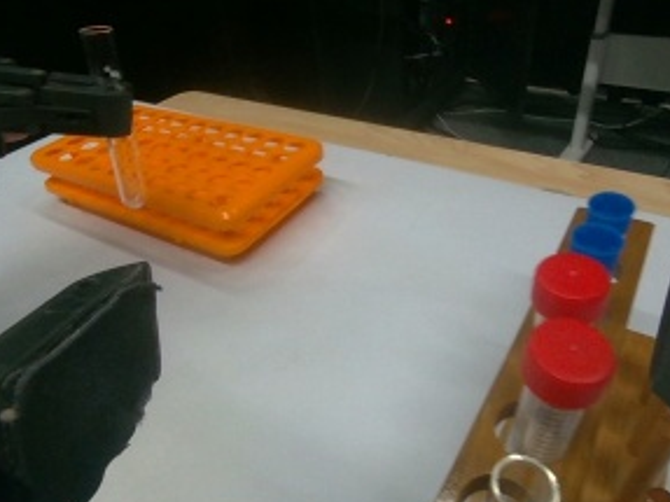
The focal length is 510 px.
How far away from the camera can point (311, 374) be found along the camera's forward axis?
0.947ft

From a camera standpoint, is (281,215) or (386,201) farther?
(386,201)

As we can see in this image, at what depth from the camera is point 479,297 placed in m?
0.324

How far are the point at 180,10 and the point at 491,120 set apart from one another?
118.1cm

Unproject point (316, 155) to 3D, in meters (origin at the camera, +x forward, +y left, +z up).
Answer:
(0.409, 0.015, 0.077)

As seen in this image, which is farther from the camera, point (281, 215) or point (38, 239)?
point (38, 239)

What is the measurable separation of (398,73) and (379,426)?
1548 mm

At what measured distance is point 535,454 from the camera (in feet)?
0.470

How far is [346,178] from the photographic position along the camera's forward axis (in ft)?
1.520

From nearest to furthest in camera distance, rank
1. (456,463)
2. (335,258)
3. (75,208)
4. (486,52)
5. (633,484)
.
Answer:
(456,463) → (633,484) → (335,258) → (75,208) → (486,52)

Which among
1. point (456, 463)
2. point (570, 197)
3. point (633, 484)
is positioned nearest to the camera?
point (456, 463)

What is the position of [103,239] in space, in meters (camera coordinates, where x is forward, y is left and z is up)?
(0.423, 0.190, 0.010)

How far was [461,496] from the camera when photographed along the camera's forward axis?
0.143m

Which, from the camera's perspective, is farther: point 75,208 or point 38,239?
point 75,208

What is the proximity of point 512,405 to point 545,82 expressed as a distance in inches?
85.40

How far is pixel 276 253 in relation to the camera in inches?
15.13

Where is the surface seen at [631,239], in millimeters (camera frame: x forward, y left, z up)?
(223, -133, 5)

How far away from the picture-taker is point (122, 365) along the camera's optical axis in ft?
0.253

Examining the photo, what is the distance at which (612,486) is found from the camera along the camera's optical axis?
0.206 m

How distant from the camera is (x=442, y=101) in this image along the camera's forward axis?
2048 millimetres

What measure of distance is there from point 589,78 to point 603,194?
1569mm

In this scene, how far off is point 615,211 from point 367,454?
6.17 inches

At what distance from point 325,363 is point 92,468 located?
228 millimetres
